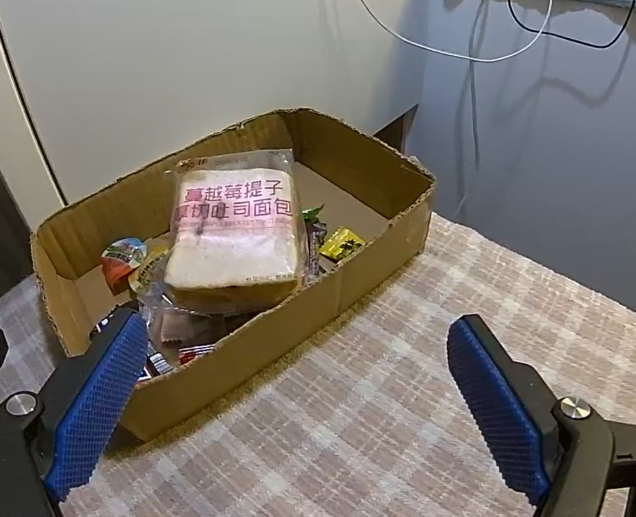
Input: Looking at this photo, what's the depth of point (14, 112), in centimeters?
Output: 25.0 centimeters
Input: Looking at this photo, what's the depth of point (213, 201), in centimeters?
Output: 27.0 centimeters
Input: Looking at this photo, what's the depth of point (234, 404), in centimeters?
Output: 24.9 centimeters
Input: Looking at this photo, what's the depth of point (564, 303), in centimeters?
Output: 28.7 centimeters
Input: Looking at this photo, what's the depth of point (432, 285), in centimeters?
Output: 30.6 centimeters
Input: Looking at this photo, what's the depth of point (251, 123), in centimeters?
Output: 36.0 centimeters
